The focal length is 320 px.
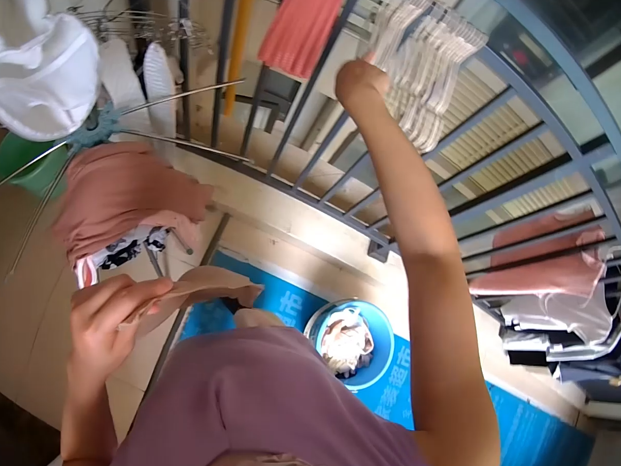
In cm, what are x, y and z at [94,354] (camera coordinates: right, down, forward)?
(-16.8, 9.2, 19.4)

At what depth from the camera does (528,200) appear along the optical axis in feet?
2.428

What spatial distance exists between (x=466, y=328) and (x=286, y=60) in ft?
1.620

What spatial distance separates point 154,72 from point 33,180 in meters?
0.844

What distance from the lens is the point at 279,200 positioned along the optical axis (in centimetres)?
138.0

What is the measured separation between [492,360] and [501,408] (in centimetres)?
52.2

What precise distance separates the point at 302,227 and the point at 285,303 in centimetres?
34.7

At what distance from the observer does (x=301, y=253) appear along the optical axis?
1446 mm

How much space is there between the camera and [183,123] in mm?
1056

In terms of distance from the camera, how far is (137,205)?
0.487m

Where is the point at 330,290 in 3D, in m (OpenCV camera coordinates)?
(0.096, 0.263, 1.464)

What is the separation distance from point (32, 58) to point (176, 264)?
1.181 meters

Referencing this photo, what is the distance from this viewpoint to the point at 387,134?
0.354 meters

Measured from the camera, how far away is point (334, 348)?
1.129 meters

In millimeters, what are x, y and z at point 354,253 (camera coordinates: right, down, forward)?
(206, 91, 1474)

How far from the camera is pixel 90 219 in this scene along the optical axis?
0.450m

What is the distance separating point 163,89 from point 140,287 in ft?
1.806

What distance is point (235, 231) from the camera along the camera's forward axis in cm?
138.7
